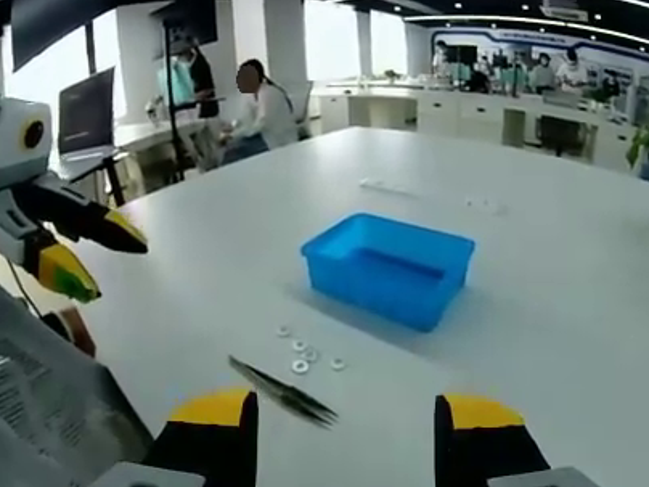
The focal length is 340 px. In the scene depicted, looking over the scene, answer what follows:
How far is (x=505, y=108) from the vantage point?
2239 millimetres

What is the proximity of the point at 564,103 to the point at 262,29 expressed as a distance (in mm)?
3674

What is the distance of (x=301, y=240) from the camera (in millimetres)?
506

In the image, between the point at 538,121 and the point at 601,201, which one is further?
the point at 538,121

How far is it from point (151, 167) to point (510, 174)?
8.809 ft

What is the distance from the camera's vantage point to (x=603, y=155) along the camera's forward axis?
1871mm

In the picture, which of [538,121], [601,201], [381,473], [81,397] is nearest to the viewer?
[381,473]

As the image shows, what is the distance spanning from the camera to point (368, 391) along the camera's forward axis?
0.262m

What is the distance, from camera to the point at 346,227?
43.3 cm

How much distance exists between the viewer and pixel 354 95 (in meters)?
3.007

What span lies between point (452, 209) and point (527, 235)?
14.4 centimetres

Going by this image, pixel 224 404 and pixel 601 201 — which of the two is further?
pixel 601 201

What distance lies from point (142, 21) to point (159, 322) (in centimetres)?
455.3

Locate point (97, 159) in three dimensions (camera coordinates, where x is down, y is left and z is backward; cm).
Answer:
(-22.5, 62.7, -76.1)

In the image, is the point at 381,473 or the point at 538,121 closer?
the point at 381,473

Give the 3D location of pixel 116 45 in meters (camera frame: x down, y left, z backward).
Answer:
(-2.427, 2.637, -3.112)

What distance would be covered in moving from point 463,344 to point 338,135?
1017 millimetres

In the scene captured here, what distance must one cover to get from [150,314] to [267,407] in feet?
0.678

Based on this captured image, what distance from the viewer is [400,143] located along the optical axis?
1.017 m

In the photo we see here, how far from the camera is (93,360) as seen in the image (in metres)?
0.290

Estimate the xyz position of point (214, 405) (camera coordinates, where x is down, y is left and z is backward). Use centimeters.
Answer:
(5.2, 3.6, -9.6)

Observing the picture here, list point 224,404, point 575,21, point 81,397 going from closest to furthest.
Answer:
point 224,404
point 81,397
point 575,21

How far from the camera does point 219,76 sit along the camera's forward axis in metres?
3.880
